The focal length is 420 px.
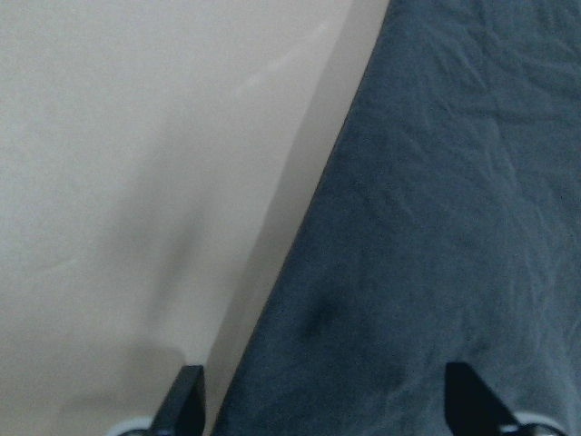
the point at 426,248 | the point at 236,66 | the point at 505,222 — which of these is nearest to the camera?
the point at 236,66

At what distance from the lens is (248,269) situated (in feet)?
0.545

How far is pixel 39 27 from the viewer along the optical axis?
0.451ft

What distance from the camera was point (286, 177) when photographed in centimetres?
17.6

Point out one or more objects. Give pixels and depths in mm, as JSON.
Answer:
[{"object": "cloth", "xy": [436, 228], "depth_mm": 193}]

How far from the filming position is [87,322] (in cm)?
13.9

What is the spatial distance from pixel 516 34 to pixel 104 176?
0.221 m

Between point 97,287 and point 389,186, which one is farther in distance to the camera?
point 389,186

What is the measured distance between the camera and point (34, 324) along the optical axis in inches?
5.18

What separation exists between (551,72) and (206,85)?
0.644 ft

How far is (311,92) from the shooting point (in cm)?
18.4

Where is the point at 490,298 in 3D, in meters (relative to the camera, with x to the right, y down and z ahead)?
(0.096, 0.037, 0.202)

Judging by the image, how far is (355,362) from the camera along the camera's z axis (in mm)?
172

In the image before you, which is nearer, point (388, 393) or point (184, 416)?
point (184, 416)

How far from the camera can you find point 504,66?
22.3 centimetres

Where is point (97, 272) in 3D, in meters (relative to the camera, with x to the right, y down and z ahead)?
(-0.065, 0.018, 0.141)

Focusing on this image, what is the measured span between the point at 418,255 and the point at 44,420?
152 millimetres
